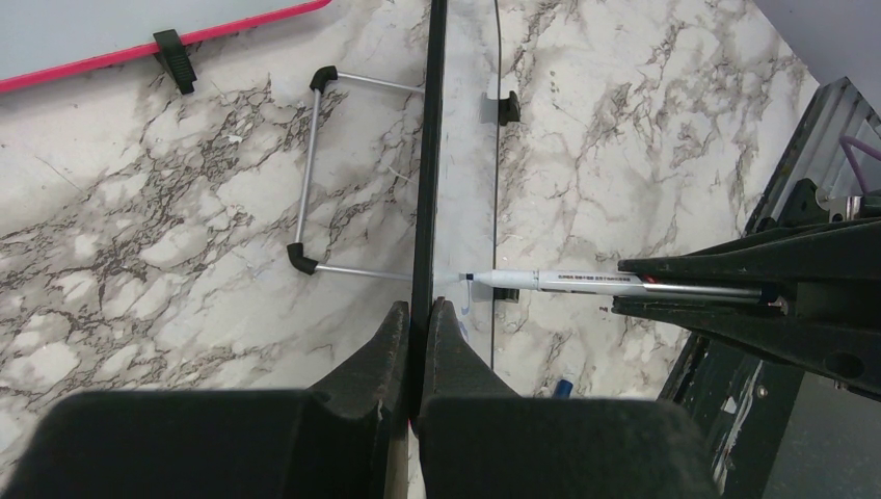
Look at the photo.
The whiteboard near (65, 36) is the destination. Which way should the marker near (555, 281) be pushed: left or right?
left
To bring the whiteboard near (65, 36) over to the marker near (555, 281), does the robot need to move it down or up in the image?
down
